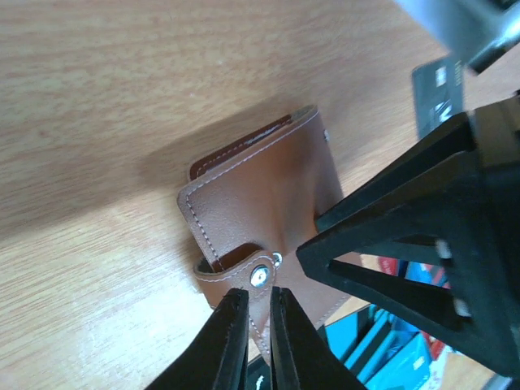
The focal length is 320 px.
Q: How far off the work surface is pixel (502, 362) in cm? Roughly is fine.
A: 10 cm
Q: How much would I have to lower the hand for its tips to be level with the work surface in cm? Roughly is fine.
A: 5 cm
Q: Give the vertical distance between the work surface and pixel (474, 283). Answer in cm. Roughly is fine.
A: 9 cm
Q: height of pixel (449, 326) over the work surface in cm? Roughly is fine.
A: 8 cm
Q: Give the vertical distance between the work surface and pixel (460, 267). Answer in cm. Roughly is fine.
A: 9 cm
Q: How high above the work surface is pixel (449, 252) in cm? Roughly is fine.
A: 8 cm
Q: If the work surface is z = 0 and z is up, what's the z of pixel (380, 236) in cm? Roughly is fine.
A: 6 cm
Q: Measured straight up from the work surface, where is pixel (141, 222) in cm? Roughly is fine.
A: 0 cm
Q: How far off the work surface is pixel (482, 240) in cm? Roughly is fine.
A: 9 cm
